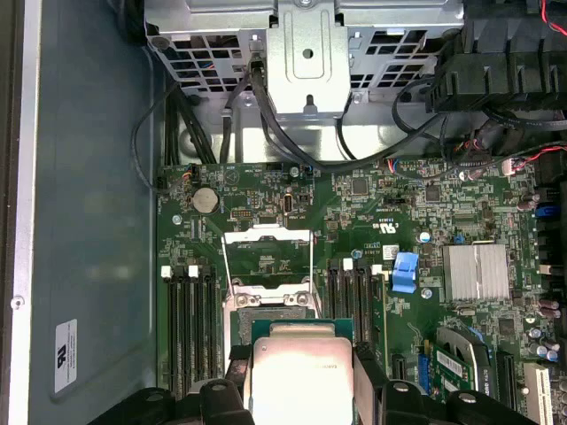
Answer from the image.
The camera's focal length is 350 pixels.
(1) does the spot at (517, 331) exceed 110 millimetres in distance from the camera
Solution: Yes.
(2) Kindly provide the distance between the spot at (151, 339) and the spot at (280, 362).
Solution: 16.0 centimetres.
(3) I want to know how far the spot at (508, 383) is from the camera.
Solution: 25.9 centimetres.
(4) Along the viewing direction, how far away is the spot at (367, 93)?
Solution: 30.0 centimetres.
